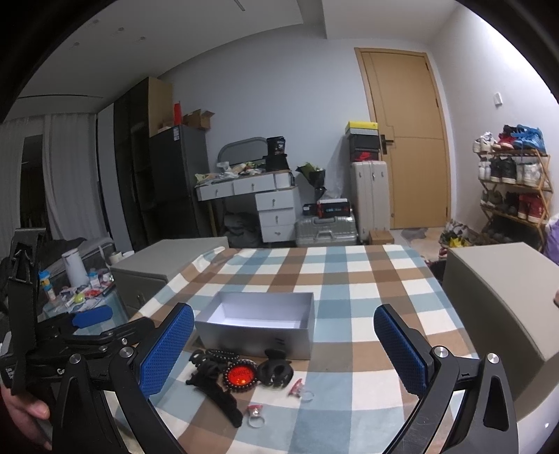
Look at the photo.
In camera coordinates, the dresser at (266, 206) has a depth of 1.9 m.
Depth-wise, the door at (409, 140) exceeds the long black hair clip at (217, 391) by 1.6 m.
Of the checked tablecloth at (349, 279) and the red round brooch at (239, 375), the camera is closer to the red round brooch.
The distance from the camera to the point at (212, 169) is 2.3 m.
